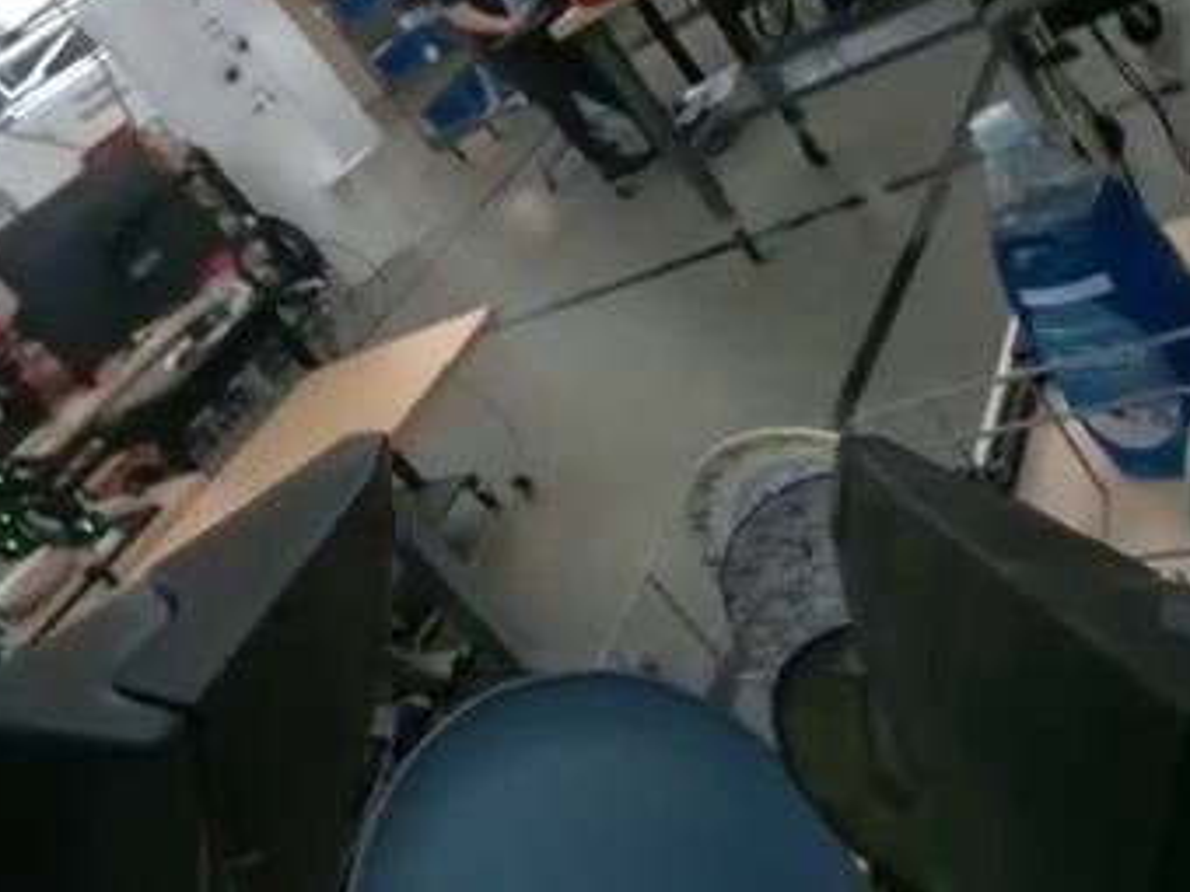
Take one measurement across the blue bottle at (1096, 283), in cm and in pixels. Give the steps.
Physical size ~ 9.9 cm
Edges: (1027, 328), (1165, 239)
Size in the image = sqrt((1165 - 1027)**2 + (328 - 239)**2) = 164 px
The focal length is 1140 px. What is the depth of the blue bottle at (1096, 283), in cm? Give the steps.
Depth = focal length * physical size / size in the image = 1140 * 9.9 / 164 = 68.8 cm
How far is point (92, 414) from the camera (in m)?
2.966
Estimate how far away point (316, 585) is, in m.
0.076
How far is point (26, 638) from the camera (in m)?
2.374
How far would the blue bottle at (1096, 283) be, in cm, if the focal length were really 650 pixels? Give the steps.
Depth = focal length * physical size / size in the image = 650 * 9.9 / 164 = 39.2 cm
